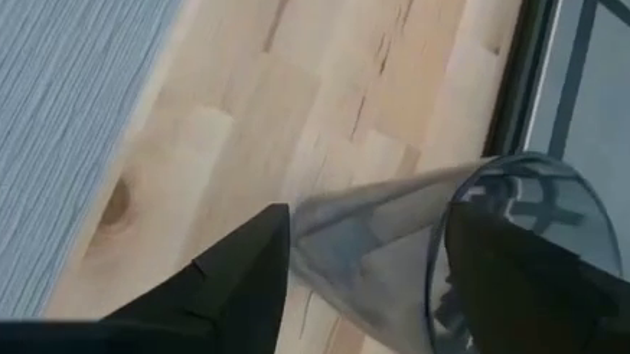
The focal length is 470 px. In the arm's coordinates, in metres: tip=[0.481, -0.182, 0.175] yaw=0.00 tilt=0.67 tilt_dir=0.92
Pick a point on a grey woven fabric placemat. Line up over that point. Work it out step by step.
Grey woven fabric placemat: at (16, 16)
Where the gripper would land: (204, 214)
Error right in the picture ≈ -0.101 m
Error up in the picture ≈ 0.101 m
Picture right, in the arm's axes = (cos(yaw), sin(yaw)) = (cos(0.00), sin(0.00)) = (1.000, 0.000)
Picture up, in the arm's axes = (-sin(yaw), cos(yaw)) = (0.000, 1.000)
Move = error right × picture right + error up × picture up = -0.101 × (1.000, 0.000) + 0.101 × (0.000, 1.000) = (-0.101, 0.101) m
Goal = tip + move = (0.481, -0.182) + (-0.101, 0.101) = (0.380, -0.081) m
Distance to move = √((-0.101)² + 0.101²) = 0.143 m
Lined up already (within 0.02 m)? 0.143 ≥ 0.02, so no
